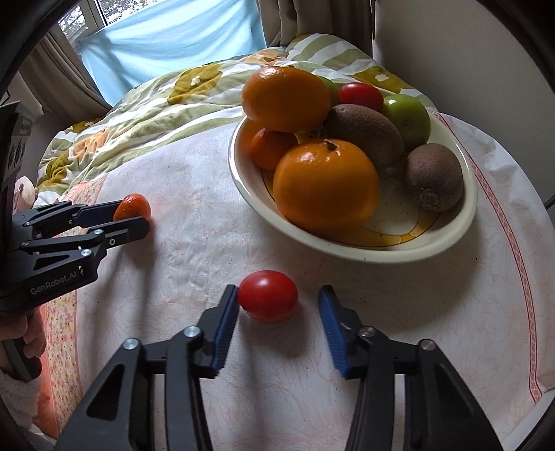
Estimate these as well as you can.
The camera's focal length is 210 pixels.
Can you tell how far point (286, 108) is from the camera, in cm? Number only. 11
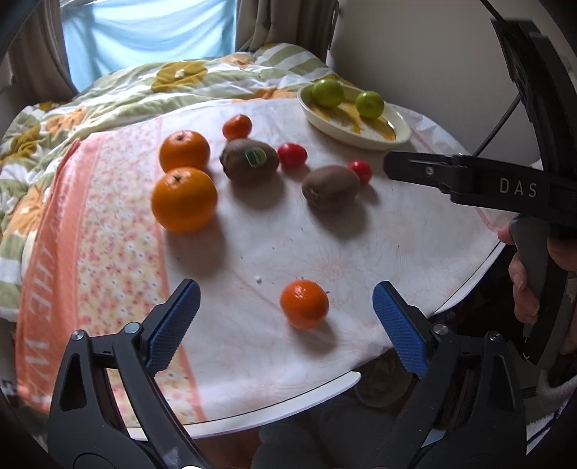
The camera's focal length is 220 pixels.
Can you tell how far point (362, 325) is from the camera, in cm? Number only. 16
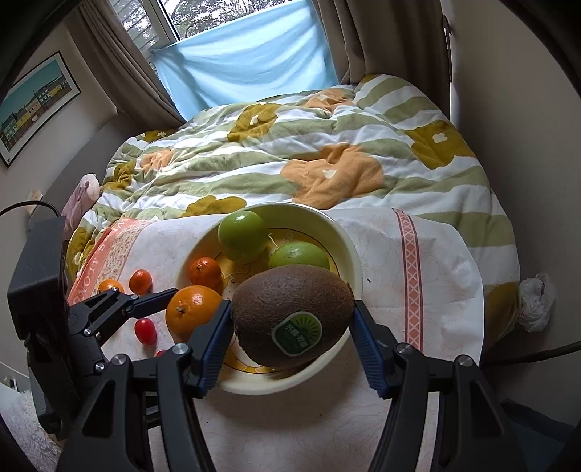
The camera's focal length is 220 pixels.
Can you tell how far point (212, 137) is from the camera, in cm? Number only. 87
